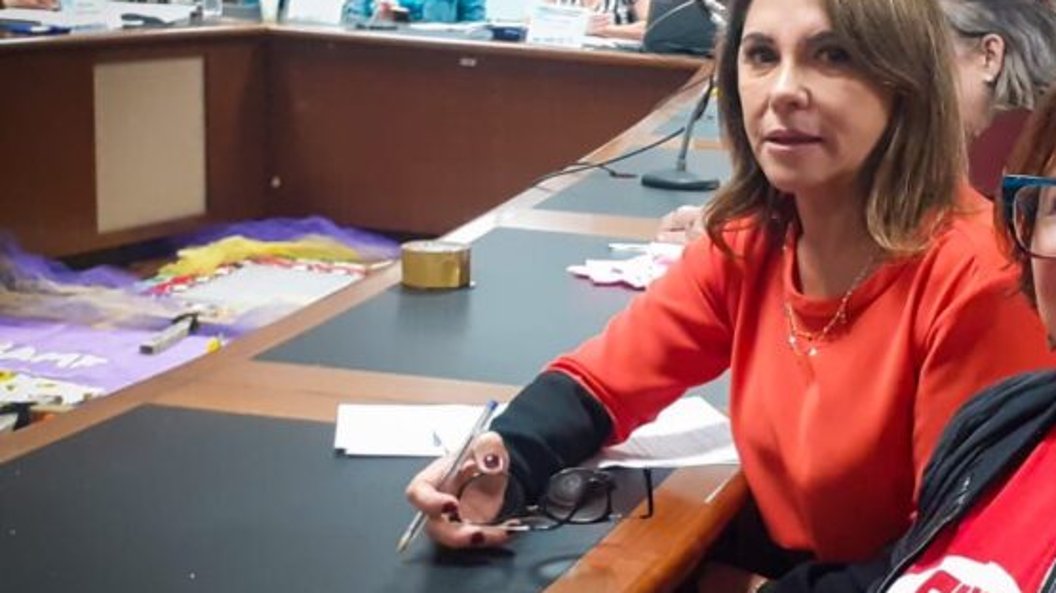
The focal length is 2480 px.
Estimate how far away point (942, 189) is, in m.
2.066
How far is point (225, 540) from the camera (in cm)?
182.4
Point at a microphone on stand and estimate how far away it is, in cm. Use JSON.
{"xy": [680, 170], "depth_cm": 343.6}
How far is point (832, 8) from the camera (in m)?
2.029
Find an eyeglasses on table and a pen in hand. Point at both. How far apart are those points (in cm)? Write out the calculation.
Eyeglasses on table: at (583, 500), depth ≈ 197.7 cm
Pen in hand: at (451, 472), depth ≈ 189.7 cm
Gap across the image ≈ 10.0 cm
Depth gap = 197.7 - 189.7 = 8.0 cm
Straight-line distance = sqrt(gap across the image^2 + depth gap^2) = sqrt(10.0^2 + 8.0^2) = 12.8 cm
